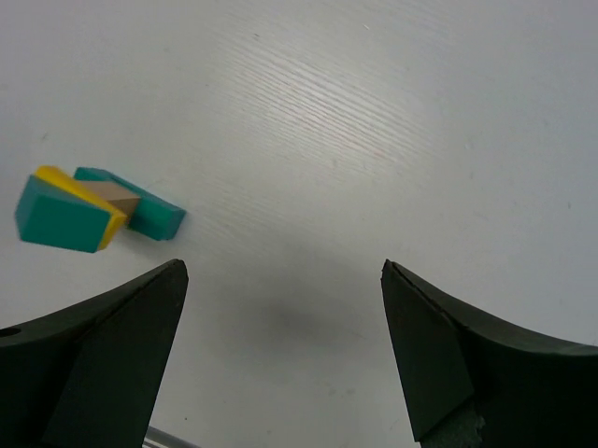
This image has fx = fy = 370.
In camera coordinates, the yellow block at (52, 175) has a depth of 19 cm.
In this image, the depth of the separate teal block at (156, 218) is roughly 26 cm.
The yellow block at (52, 175) lies to the gripper's left.
Measured left/right from the fingertips, the separate teal block at (156, 218) sits 10 cm to the left.
